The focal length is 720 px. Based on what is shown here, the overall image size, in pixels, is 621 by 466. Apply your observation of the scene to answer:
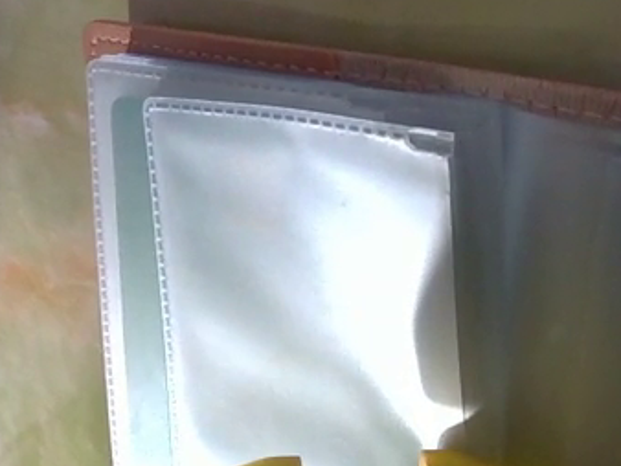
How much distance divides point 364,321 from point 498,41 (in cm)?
4.0

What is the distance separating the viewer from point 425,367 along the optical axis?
0.09m

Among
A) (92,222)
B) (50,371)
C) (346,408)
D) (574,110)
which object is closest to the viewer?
(574,110)

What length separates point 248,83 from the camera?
10.0 cm

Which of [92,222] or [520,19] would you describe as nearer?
[520,19]

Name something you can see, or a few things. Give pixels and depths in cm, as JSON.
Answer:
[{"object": "sleeve", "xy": [298, 299], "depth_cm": 10.2}]

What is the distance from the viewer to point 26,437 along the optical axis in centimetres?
21.3

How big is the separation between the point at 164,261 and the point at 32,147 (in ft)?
0.21

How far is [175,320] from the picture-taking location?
125 mm

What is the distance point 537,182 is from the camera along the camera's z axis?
7.7cm

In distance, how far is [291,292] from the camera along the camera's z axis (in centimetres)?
10.3

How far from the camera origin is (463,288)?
0.09m

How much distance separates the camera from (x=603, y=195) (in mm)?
73

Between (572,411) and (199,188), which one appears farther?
(199,188)

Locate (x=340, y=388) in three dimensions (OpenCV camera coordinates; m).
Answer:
(0.004, 0.022, 0.102)

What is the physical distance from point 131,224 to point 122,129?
0.66 inches

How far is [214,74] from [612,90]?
57mm

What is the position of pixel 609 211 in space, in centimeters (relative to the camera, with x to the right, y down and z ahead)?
(3.1, -0.2, 7.3)
